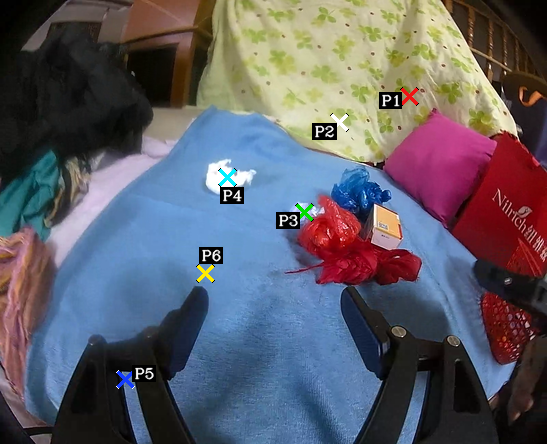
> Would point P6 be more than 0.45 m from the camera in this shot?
no
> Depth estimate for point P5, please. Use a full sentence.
Point P5 is at a depth of 0.116 m.
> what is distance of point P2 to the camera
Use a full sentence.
Point P2 appears at a camera distance of 0.770 m.
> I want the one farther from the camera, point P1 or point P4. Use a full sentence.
Between point P1 and point P4, the more distant from the lens is point P1.
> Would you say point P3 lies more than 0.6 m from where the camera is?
no
